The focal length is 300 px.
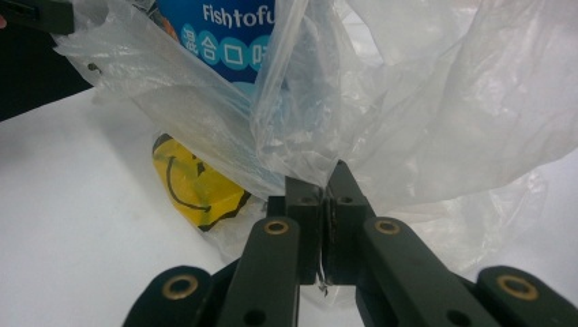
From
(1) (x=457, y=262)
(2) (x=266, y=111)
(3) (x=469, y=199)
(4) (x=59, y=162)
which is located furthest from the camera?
(4) (x=59, y=162)

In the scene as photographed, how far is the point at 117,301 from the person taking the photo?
0.165 metres

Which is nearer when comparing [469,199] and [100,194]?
[469,199]

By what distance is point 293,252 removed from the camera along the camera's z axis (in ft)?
0.206

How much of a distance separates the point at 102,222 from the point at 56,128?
0.152 metres

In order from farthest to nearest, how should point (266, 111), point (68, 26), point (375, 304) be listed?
point (68, 26), point (266, 111), point (375, 304)

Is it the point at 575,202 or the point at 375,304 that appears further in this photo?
the point at 575,202

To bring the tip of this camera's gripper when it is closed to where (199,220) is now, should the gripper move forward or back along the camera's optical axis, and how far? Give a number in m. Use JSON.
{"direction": "forward", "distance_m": 0.082}

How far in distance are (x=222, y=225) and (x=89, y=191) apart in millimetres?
118

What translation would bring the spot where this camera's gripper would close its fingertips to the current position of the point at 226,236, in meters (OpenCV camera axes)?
(-0.047, 0.039, 0.072)

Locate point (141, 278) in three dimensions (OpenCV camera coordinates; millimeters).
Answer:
(-86, 68, 173)

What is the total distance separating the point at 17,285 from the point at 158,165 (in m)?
0.111

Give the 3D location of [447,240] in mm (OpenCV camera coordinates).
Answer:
(88, 43, 162)

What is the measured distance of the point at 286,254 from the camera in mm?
63

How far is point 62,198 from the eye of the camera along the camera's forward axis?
22.5 cm

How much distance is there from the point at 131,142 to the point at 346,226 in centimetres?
24.2

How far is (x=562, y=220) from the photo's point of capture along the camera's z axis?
0.164 meters

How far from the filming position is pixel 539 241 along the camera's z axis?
0.158m

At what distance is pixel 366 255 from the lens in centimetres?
6.7

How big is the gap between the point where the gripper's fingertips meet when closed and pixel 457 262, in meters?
0.097

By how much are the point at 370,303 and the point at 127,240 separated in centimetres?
17.7

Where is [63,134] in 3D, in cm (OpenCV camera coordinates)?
(-21.6, -2.8, 28.2)

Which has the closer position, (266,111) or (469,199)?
(266,111)

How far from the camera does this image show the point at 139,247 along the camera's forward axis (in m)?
0.187

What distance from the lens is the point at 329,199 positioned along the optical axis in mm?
82

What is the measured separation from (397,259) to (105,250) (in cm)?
19.3

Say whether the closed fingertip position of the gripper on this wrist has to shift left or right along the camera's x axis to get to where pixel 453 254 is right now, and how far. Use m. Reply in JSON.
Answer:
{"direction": "right", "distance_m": 0.078}
